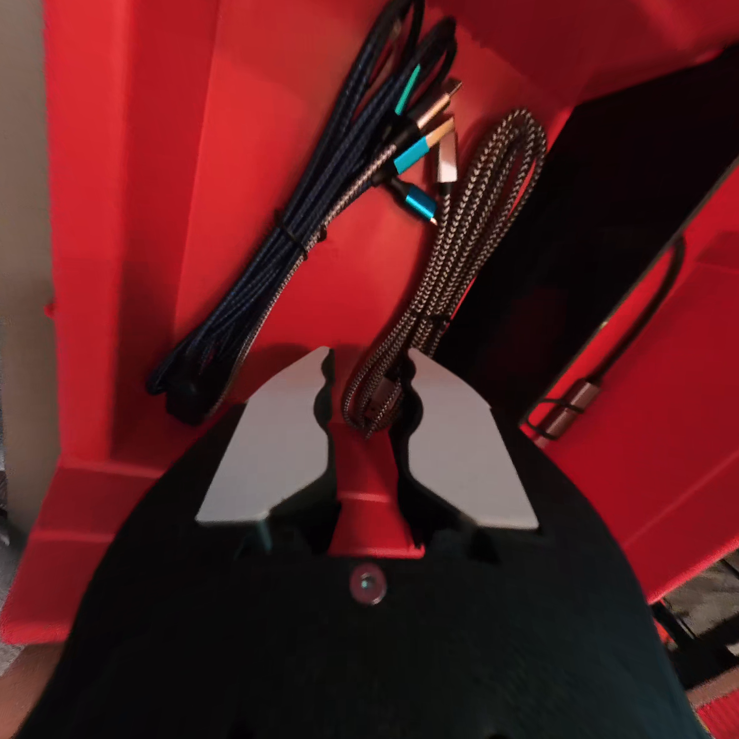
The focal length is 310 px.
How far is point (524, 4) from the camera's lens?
0.303 feet

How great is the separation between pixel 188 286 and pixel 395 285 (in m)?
0.10

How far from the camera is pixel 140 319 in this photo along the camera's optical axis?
0.366 feet

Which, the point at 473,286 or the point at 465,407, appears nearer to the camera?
the point at 465,407

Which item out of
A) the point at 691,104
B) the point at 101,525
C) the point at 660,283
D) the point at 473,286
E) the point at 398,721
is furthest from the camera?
the point at 660,283

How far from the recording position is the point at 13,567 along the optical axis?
0.18 m

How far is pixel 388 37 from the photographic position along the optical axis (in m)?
0.09

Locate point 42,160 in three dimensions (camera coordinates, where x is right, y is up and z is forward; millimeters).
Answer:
(-116, 74, 111)

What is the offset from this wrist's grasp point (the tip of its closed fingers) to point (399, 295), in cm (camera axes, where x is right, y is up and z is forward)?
(1.5, 3.1, 1.2)

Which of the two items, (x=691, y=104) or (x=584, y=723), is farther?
(x=691, y=104)

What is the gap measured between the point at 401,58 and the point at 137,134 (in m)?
0.09

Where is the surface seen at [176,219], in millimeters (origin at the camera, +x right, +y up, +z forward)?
(-72, 56, 116)

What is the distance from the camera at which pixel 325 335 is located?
0.16 meters

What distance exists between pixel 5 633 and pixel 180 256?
0.413ft

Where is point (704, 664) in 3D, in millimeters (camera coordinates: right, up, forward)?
(1230, -1082, 1137)

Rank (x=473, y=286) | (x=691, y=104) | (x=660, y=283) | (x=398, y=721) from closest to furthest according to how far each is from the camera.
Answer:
(x=398, y=721) < (x=691, y=104) < (x=473, y=286) < (x=660, y=283)

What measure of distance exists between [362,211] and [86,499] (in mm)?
152

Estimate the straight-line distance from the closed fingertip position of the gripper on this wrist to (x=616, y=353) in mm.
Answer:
168

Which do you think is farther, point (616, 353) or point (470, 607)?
point (616, 353)

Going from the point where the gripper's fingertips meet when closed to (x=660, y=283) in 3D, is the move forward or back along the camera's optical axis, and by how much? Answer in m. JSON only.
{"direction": "forward", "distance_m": 0.040}

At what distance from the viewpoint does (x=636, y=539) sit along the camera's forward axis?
0.18m

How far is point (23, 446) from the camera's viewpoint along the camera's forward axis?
0.16 m

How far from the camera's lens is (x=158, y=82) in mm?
82

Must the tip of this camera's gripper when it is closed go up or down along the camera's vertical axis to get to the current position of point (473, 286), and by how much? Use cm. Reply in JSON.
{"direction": "up", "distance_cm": 3.5}

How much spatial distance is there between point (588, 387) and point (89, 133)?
26.1 centimetres

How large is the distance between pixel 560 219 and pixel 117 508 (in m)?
0.19

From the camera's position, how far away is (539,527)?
0.209 ft
